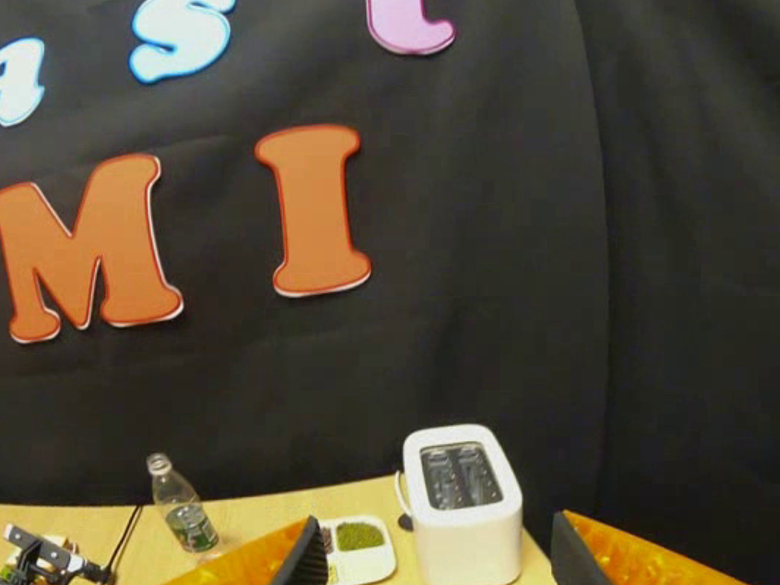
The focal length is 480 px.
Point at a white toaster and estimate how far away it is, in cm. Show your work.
Location: (459, 496)
Edge pixels: (409, 515), (521, 499)
Size in the image = sqrt((521 - 409)^2 + (515 - 499)^2) = 113 px
Real size: about 11.1 cm
Distance = focal length * real size / size in the image = 480 * 11.1 / 113 = 47.2 cm
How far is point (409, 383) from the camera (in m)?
0.808
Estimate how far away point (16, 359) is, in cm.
63.1
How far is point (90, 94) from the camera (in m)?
0.513
